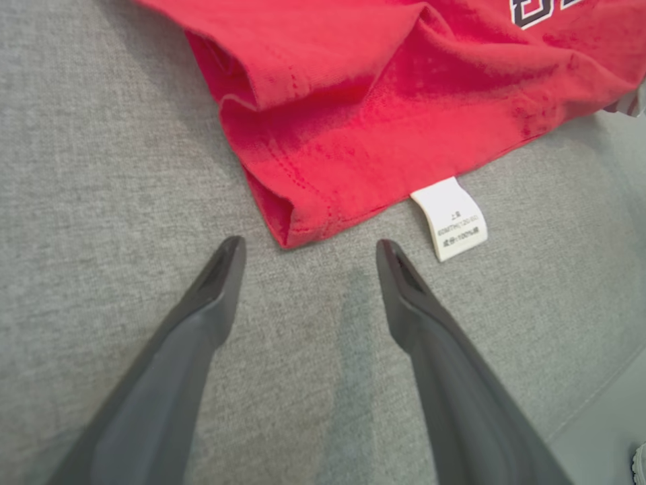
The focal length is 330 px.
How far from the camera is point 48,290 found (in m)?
0.081

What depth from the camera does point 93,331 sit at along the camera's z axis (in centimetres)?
8.4

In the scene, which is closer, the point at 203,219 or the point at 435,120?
the point at 203,219

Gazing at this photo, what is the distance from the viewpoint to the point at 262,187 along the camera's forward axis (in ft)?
0.371

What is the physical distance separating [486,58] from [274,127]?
0.131 metres

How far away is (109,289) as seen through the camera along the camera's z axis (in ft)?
0.290

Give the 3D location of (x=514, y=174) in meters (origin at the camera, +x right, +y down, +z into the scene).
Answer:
(0.113, -0.040, 0.200)

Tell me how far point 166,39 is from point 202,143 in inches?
1.78

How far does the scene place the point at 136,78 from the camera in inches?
4.26

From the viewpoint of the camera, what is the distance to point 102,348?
84 millimetres

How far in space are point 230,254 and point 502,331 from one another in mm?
136

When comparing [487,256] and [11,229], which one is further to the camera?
[487,256]

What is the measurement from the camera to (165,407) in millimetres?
60

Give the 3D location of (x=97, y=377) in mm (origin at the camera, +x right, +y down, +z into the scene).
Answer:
(-58, 35, 82)

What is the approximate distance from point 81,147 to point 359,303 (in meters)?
0.109

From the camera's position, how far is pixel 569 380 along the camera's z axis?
0.176 metres

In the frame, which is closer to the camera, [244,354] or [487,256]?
[244,354]

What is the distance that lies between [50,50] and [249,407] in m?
0.131

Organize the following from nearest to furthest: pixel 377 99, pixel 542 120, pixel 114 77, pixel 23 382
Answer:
pixel 23 382 < pixel 114 77 < pixel 377 99 < pixel 542 120

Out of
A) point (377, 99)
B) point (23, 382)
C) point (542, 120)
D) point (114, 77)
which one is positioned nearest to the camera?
point (23, 382)

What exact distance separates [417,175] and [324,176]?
0.164ft

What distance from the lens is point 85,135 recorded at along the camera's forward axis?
3.75 inches

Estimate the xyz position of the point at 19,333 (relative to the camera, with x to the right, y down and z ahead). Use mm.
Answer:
(-76, 23, 76)
